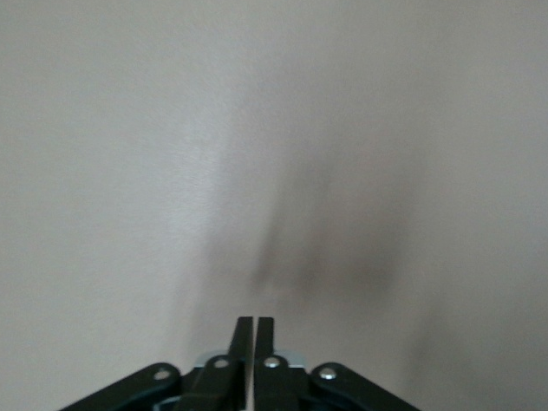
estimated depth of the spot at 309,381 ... 11.0 cm
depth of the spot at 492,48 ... 21.2 cm
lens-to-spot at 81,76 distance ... 19.9 cm
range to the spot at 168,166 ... 20.4 cm
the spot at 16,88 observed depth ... 19.7 cm
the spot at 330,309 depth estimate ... 21.3 cm
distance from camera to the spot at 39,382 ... 20.4 cm
